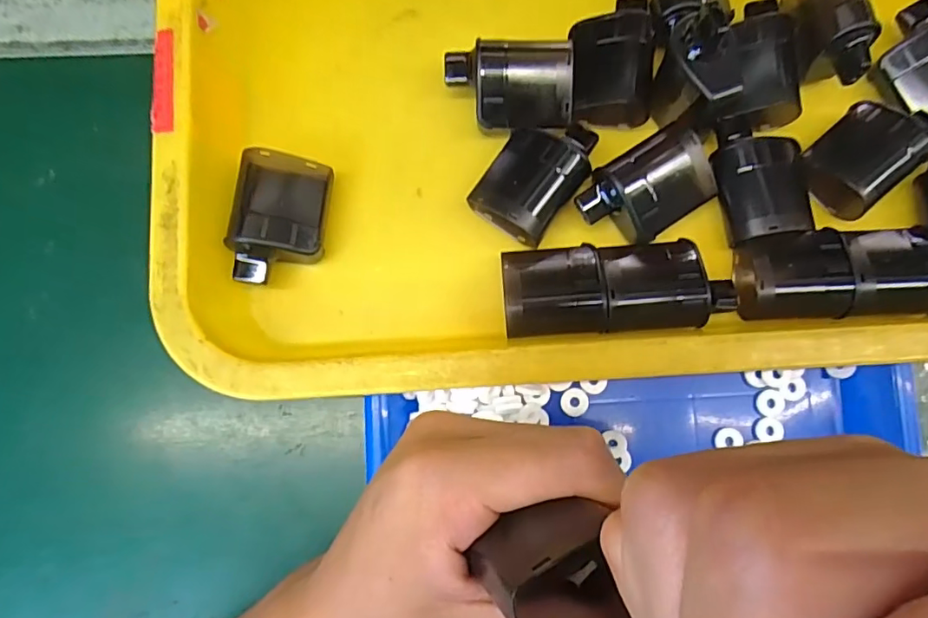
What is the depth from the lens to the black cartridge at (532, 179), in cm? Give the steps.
Edges: (580, 126), (506, 232)
Physical span across the line of sight ≈ 5.7 cm
Span in pixels = sqrt((580 - 506)^2 + (232 - 126)^2) = 129 px
Focal length ≈ 540 px
Depth = focal length * physical span / span in pixels = 540 * 5.7 / 129 = 23.9 cm
